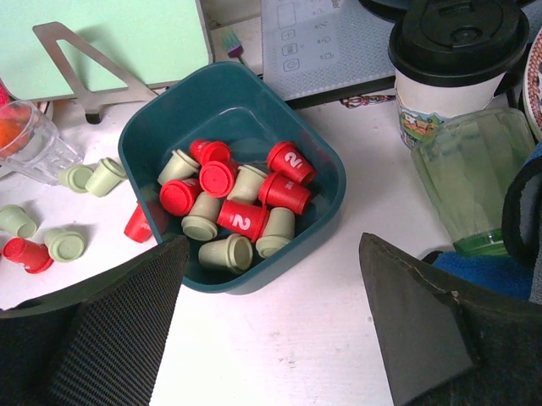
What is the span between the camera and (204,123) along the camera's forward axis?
0.413 m

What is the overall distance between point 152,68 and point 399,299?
0.396m

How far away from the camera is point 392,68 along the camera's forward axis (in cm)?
31.6

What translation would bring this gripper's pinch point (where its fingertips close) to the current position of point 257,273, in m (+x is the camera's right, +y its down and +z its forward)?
(-0.006, 0.032, 0.096)

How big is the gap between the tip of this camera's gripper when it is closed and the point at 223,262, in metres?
0.152

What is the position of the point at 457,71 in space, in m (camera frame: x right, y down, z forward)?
(0.123, -0.089, 0.220)

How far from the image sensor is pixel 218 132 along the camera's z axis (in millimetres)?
403

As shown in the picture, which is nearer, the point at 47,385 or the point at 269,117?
the point at 47,385

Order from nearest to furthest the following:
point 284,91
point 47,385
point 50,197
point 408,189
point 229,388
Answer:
point 47,385 → point 229,388 → point 408,189 → point 284,91 → point 50,197

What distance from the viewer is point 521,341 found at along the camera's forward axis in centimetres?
5.3

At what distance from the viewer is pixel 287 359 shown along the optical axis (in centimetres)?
27.0

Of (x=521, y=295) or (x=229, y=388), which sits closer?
(x=521, y=295)

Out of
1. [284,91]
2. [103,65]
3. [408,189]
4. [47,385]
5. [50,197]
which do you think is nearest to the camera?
[47,385]

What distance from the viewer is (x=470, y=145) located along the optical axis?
0.754ft

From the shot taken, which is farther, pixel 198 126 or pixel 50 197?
pixel 50 197

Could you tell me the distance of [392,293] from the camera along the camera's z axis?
0.358 feet

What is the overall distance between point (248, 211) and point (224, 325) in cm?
10.4

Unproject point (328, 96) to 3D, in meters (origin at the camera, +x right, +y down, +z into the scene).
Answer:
(0.056, -0.112, 0.339)

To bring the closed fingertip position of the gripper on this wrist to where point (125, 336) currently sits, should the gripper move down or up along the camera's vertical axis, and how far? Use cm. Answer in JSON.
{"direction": "down", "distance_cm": 1.8}

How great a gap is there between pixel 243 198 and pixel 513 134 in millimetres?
219

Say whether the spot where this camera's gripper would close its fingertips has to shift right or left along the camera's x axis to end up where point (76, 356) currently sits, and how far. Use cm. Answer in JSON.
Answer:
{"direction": "left", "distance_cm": 3.5}

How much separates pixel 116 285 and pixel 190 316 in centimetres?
23.9

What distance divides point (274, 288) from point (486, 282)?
16.7cm

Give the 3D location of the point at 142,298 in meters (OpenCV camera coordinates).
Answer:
(-0.040, 0.029, 0.102)

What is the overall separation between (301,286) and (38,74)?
1.485 ft

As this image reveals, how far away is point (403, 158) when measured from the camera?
1.063 ft

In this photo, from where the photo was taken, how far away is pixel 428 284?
0.088m
